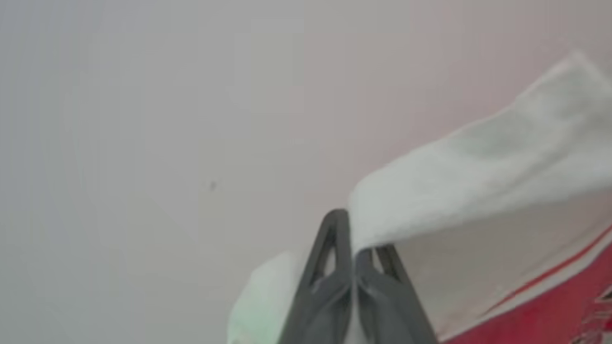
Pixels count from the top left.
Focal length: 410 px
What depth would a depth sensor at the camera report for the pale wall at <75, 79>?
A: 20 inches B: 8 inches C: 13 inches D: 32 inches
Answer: C
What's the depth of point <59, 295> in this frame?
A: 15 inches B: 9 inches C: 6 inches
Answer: A
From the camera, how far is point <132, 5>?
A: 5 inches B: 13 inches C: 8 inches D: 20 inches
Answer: B
